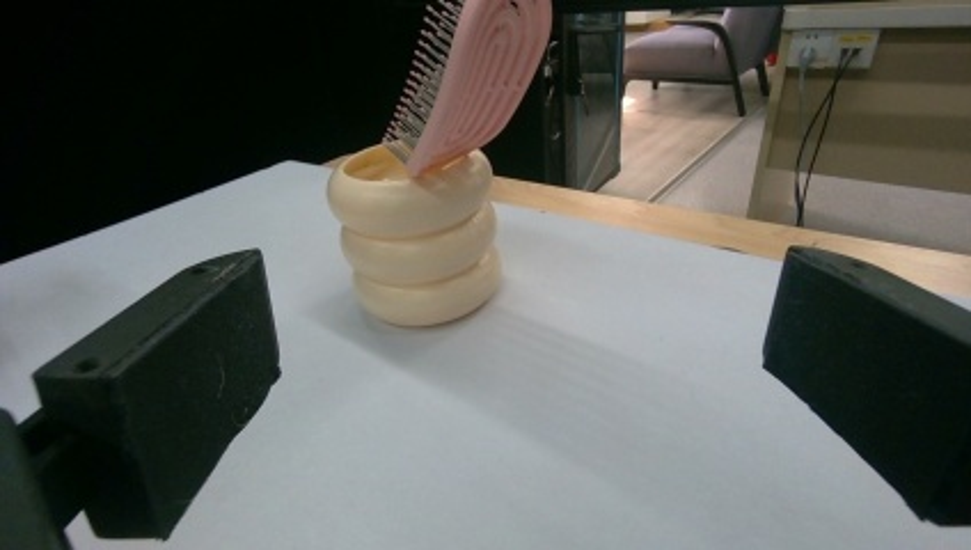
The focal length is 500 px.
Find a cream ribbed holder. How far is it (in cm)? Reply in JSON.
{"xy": [415, 221], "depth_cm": 27.9}
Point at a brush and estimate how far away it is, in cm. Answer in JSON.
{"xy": [484, 40], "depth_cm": 21.5}
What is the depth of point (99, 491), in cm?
6.0
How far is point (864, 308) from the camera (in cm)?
7.2
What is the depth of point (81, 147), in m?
1.026
